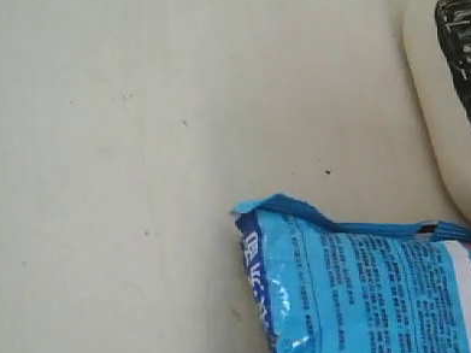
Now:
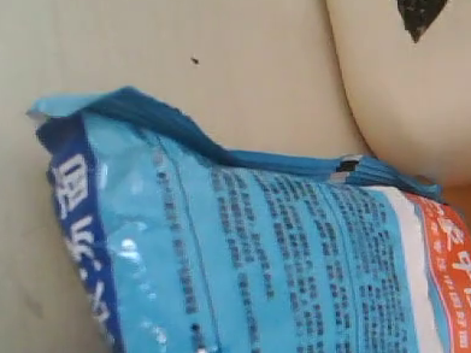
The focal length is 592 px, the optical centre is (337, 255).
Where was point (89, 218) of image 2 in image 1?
[258, 263]
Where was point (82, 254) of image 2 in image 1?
[255, 282]
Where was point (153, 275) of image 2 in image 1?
[287, 290]
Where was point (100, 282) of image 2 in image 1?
[263, 296]
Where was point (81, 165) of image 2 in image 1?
[255, 237]
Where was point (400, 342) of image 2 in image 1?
[451, 339]
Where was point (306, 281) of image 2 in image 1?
[376, 295]
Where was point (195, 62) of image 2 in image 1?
[328, 172]
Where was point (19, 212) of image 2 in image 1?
[226, 266]
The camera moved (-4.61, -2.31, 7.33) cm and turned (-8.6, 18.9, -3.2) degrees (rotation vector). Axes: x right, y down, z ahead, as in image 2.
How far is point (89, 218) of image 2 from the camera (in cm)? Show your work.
Match in image 1: (258, 263)
Lens distortion: small
With the camera's turn undone = (258, 263) rotated by (8.6, -18.9, 3.2) degrees = (42, 158)
Parallax in y = 158 - 218 = -60 px
Pixels from centre = 158 - 255 = -97 px
Depth = (focal length * move down - pixels from centre * move ahead) / parallax = (592 * (-2.31) - (-97) * 7.33) / (-60) = (-1367.52 - (-711.01)) / (-60) = -656.51 / (-60) = 10.9 cm
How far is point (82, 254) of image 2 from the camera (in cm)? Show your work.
Match in image 1: (255, 282)
Lens distortion: small
With the camera's turn undone = (255, 282) rotated by (8.6, -18.9, 3.2) degrees = (38, 179)
Parallax in y = 179 - 254 = -75 px
Pixels from centre = 179 - 255 = -76 px
Depth = (focal length * move down - pixels from centre * move ahead) / parallax = (592 * (-2.31) - (-76) * 7.33) / (-75) = (-1367.52 - (-557.08)) / (-75) = -810.44 / (-75) = 10.8 cm
